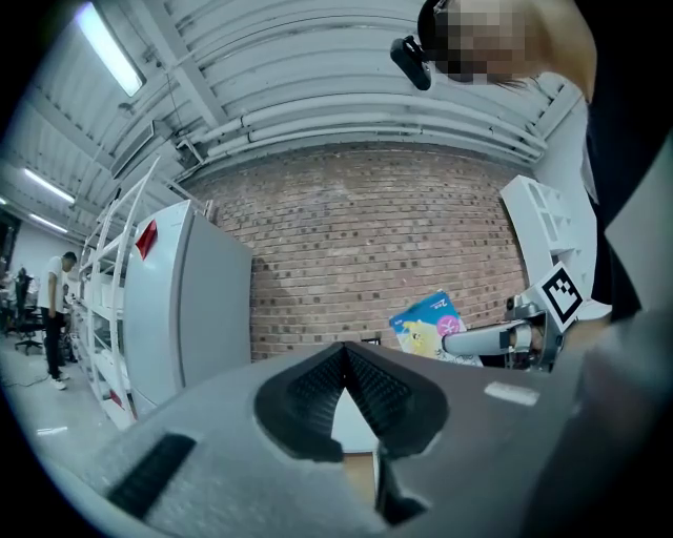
depth check: the box seen at <426, 325> beyond point <267, 263>? Answer: nope
How far is point <326, 146> from where the picture was taken? Answer: It's about 126.3 cm away.
Which is closer: point <384, 242>, point <383, 402>? Answer: Point <383, 402> sits closer.
60 cm: is point <396, 150> farther than that from the camera? Answer: yep
Is it point <361, 293> or point <414, 160> that's closer to the camera? Answer: Point <361, 293> is nearer.
